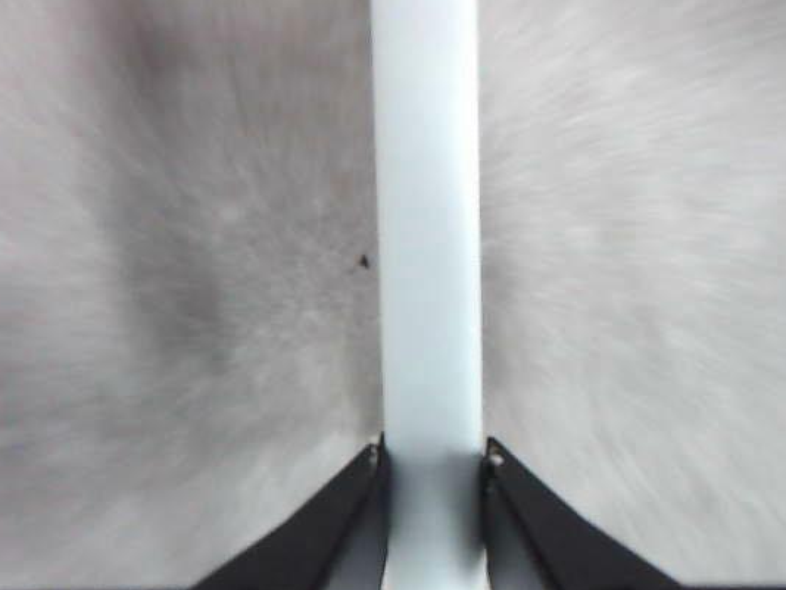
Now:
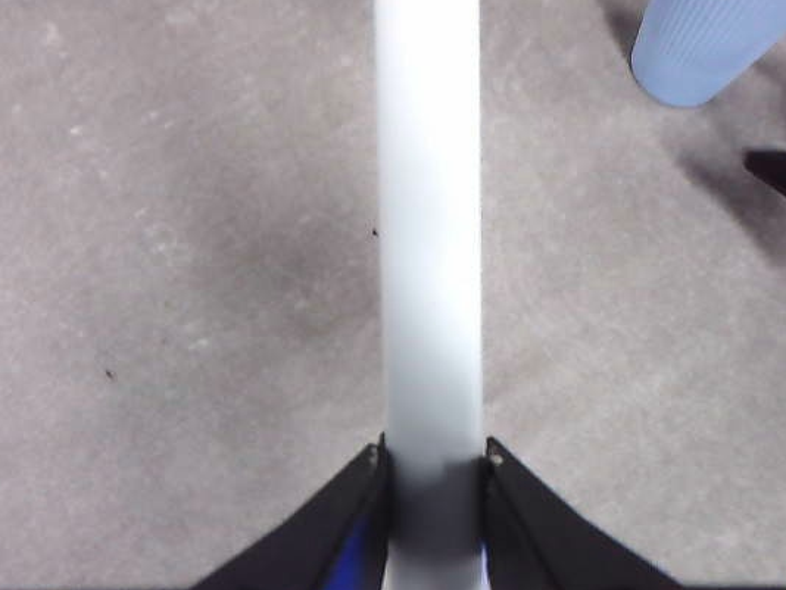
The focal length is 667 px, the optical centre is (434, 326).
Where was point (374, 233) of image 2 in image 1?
[367, 260]
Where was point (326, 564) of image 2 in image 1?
on the gripper
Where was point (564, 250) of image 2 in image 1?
[698, 346]
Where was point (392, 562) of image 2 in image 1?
moved
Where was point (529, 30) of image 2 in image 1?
out of view
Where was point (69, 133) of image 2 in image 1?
out of view
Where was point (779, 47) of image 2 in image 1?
out of view
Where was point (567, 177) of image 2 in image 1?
[729, 208]
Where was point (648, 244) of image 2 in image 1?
out of view
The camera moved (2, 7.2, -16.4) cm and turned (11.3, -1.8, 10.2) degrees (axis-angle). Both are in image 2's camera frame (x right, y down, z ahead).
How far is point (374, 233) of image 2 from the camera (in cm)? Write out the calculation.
Same point in image 1: (367, 260)
Lens distortion: small
With the camera's turn undone = (367, 260) rotated by (-11.3, 1.8, -10.2) degrees = (389, 402)
Parallax in y = 402 - 233 = 169 px
Pixels from centre = 402 - 326 = 76 px
Depth = (focal length × move down - pixels from centre × move ahead) / parallax = (667 × 7.2 - 76 × (-16.4)) / 169 = (4802.4 - (-1246.4)) / 169 = 6048.8 / 169 = 35.8 cm
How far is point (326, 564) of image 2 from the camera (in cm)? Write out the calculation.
Same point in image 1: it moves with the camera, so can't triangulate
Depth by eye ≈ 8.6 cm
